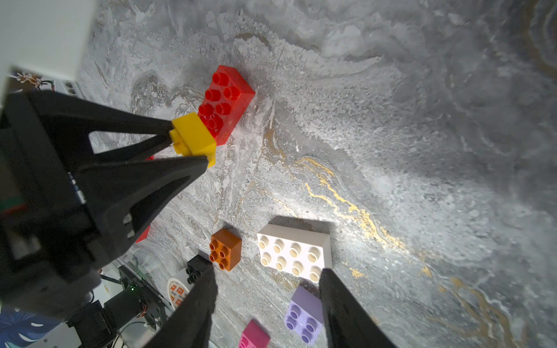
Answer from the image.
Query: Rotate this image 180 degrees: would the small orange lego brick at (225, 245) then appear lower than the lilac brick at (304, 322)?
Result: yes
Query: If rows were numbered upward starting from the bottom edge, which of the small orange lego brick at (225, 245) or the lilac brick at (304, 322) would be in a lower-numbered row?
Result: the lilac brick
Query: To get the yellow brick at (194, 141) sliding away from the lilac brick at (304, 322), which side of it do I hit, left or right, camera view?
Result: right
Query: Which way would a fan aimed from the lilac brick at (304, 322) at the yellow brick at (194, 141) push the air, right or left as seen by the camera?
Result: left
